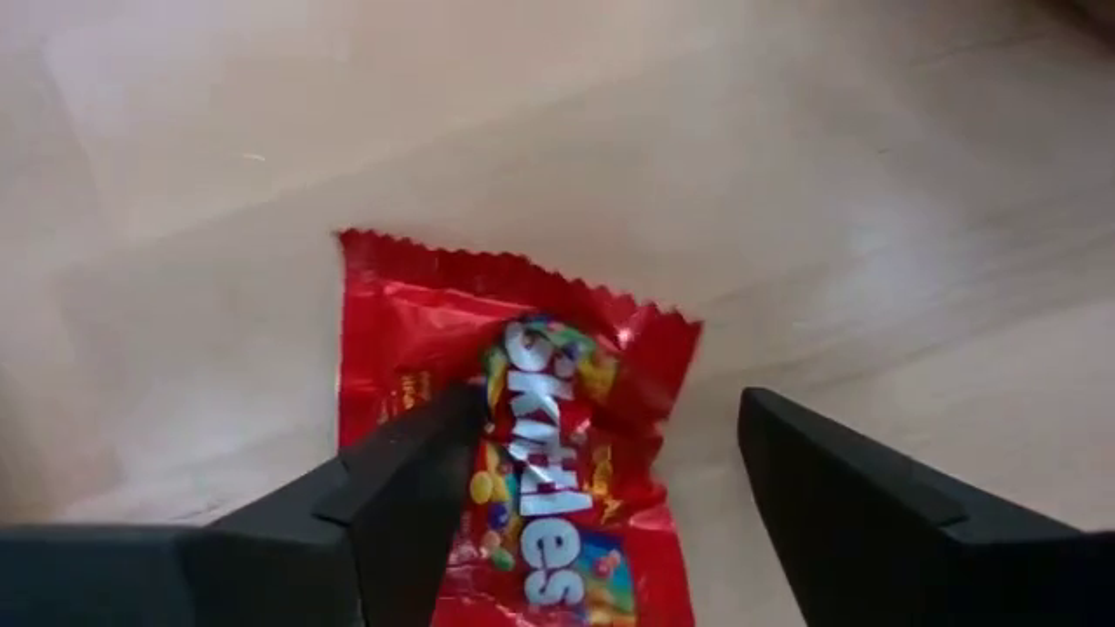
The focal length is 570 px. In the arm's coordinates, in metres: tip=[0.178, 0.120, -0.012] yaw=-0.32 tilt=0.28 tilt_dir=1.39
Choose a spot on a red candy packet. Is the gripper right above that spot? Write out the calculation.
Red candy packet: pixel (525, 438)
Where the gripper would land: (613, 416)
Error right in the image ≈ -0.015 m
Error up in the image ≈ -0.001 m
Image right, in the arm's axes = (cos(yaw), sin(yaw)) = (cos(-0.32), sin(-0.32)) = (0.949, -0.315)
Image up, in the arm's axes = (-sin(yaw), cos(yaw)) = (0.315, 0.949)
Move = error right × image right + error up × image up = -0.015 × (0.949, -0.315) + (-0.001) × (0.315, 0.949) = (-0.015, 0.004) m
New position = tip + move = (0.178, 0.120) + (-0.015, 0.004) = (0.163, 0.124) m
Distance to move = √((-0.015)² + 0.004²) = 0.016 m
Lined up (within 0.02 m)? 0.016 < 0.02, so yes
